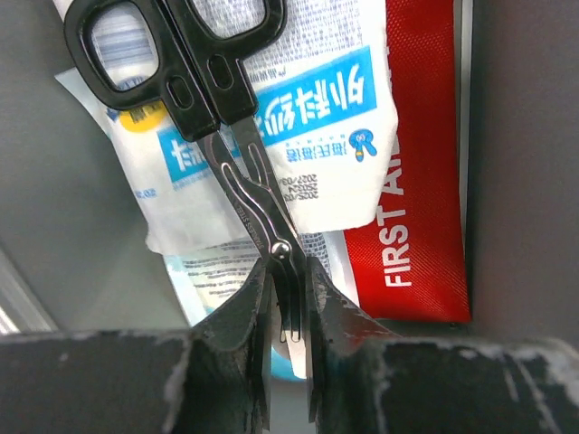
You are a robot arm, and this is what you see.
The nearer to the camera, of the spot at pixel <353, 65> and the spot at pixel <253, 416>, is the spot at pixel <253, 416>.
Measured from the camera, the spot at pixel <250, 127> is 10.6 centimeters away.
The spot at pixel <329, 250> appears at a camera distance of 15.0 centimeters.
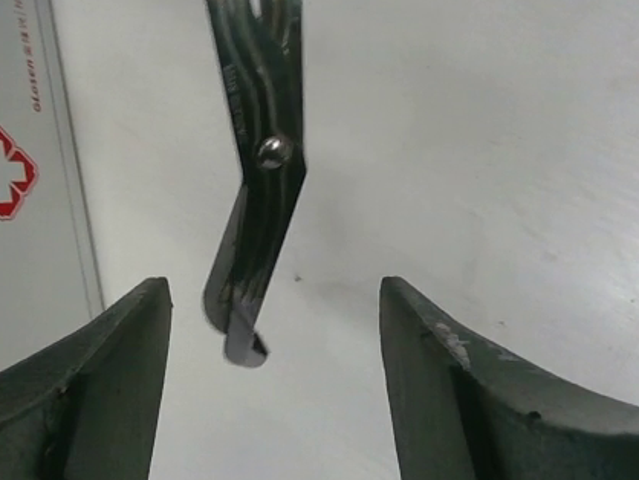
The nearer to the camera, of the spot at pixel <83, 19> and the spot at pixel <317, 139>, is the spot at pixel <317, 139>.
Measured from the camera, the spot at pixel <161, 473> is 28.3 centimeters away.
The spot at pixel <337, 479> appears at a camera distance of 24.9 centimeters.
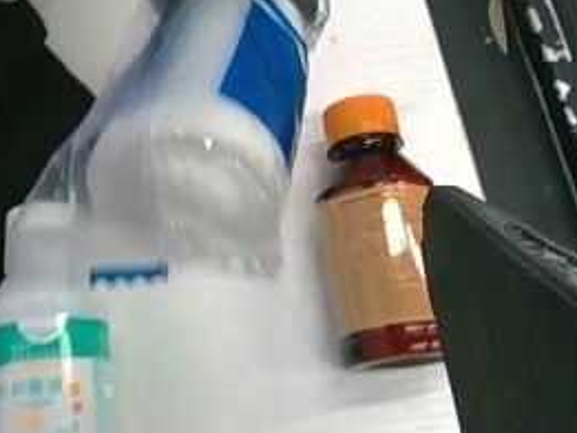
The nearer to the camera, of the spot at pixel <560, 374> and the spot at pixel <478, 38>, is the spot at pixel <560, 374>.
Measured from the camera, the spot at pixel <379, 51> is 37.7 centimeters away.
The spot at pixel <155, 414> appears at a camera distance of 33.3 centimeters.
